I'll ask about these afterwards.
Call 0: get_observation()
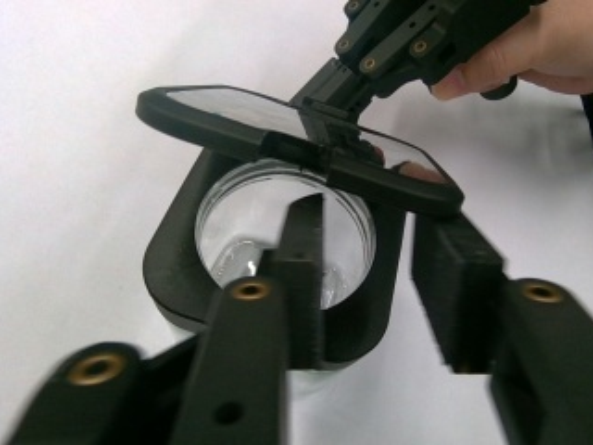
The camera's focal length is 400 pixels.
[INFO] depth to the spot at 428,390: 18.6 cm
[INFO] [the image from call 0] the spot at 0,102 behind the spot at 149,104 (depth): 13.4 cm
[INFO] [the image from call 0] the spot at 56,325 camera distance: 18.4 cm
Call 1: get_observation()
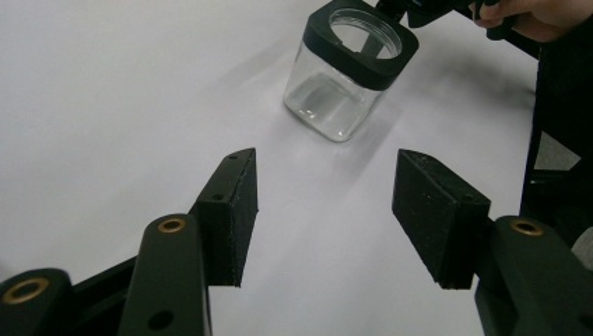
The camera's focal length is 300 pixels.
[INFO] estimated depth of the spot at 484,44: 44.3 cm
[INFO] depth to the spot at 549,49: 32.3 cm
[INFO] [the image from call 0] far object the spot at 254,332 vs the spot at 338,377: the spot at 338,377
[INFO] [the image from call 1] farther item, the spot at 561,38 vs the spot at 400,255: the spot at 561,38
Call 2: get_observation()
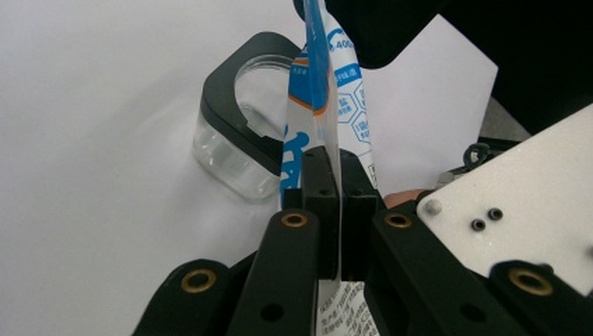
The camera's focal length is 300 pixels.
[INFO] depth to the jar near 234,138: 16.0 cm
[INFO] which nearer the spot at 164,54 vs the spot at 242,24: the spot at 164,54
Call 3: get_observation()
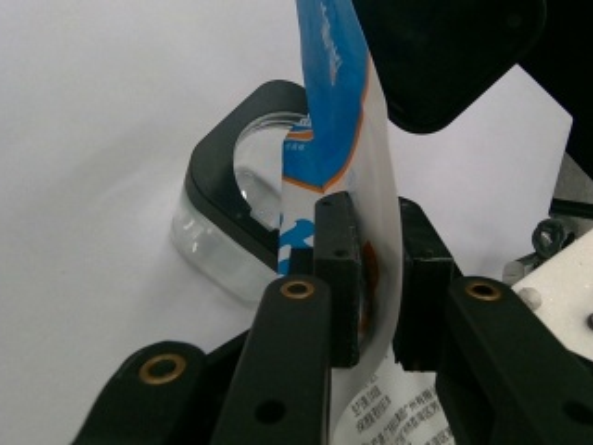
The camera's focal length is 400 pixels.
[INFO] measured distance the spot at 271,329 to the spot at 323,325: 0.8 cm
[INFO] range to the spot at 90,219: 20.8 cm
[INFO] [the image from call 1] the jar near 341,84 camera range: 21.2 cm
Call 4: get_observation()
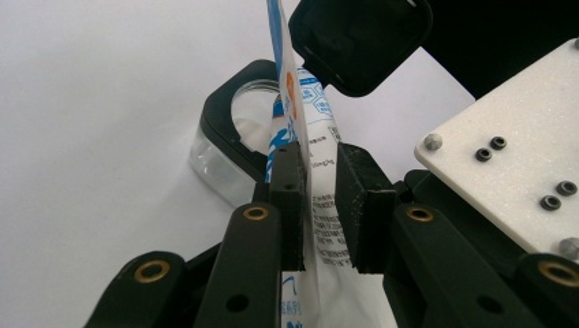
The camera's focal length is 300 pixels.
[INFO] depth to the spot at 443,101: 41.7 cm
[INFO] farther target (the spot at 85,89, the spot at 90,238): the spot at 85,89
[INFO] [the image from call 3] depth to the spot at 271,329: 6.5 cm
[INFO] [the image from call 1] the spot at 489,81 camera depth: 38.9 cm
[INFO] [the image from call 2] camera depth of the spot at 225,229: 21.4 cm
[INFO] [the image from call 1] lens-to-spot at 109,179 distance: 19.3 cm
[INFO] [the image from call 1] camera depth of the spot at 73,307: 5.9 cm
